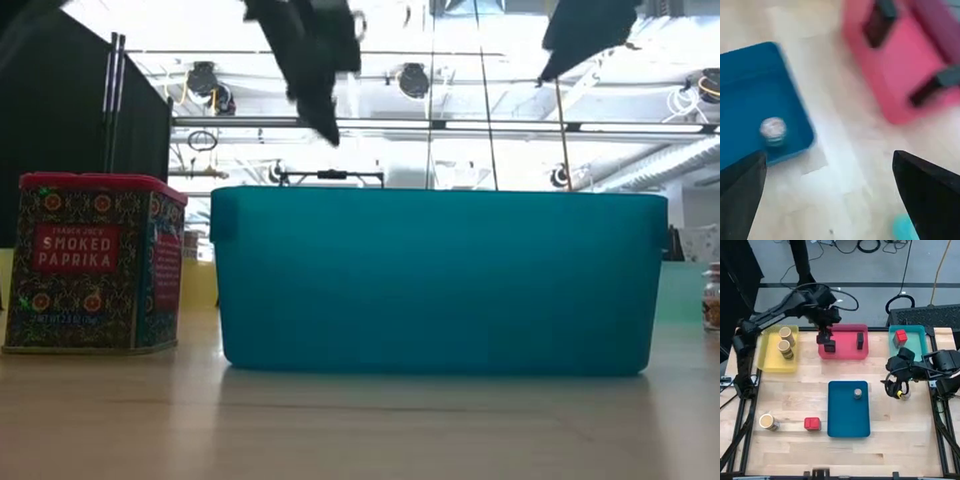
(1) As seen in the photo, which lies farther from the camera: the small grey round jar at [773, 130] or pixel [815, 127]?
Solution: Pixel [815, 127]
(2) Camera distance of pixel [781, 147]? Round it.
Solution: 35 cm
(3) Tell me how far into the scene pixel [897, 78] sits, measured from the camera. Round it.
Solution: 44 cm
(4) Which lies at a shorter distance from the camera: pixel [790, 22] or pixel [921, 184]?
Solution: Pixel [921, 184]
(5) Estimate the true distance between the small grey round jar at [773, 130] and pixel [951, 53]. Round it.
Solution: 37 cm
